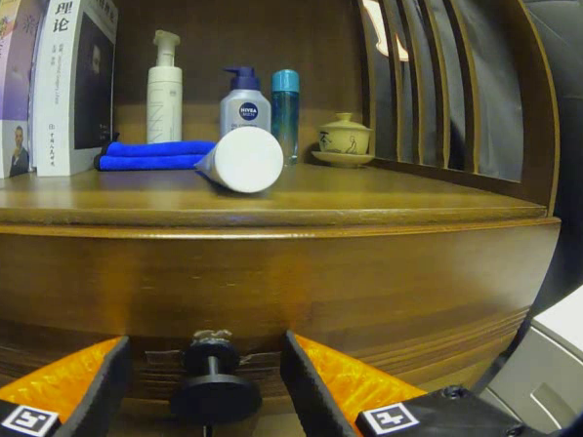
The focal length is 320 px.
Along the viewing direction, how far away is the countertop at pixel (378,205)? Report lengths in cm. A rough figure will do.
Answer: The camera is 17 cm from the countertop at pixel (378,205).
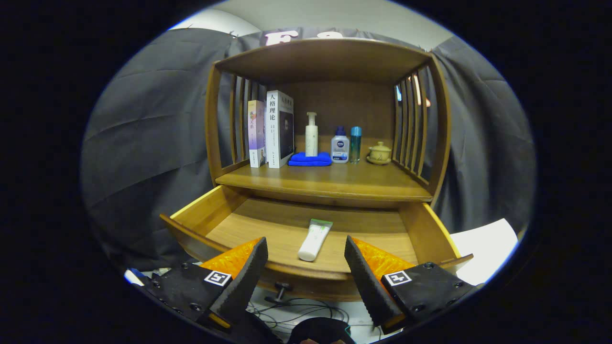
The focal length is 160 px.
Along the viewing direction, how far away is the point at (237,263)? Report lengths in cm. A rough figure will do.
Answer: The camera is 9 cm from the point at (237,263).
